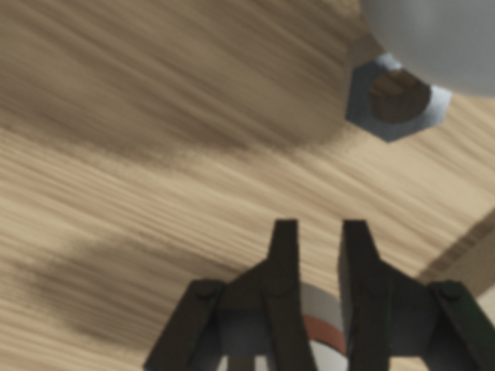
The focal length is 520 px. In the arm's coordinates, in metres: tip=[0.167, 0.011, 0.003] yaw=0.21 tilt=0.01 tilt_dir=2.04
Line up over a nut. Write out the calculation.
Nut: at (387, 109)
Spot straight below the gripper: (312, 152)
Offset right in the picture ≈ 0.019 m
Offset up in the picture ≈ 0.021 m
Picture right, in the arm's axes = (cos(yaw), sin(yaw)) = (cos(0.21), sin(0.21)) = (0.978, 0.208)
Picture up, in the arm's axes = (-sin(yaw), cos(yaw)) = (-0.208, 0.978)
Move = offset right * picture right + offset up * picture up = 0.019 * (0.978, 0.208) + 0.021 * (-0.208, 0.978) = (0.014, 0.024) m
New position = tip + move = (0.167, 0.011) + (0.014, 0.024) = (0.181, 0.035) m
Distance to move = sqrt(0.014^2 + 0.024^2) = 0.028 m
Already lined up (within 0.02 m)? 0.028 >= 0.02, so no
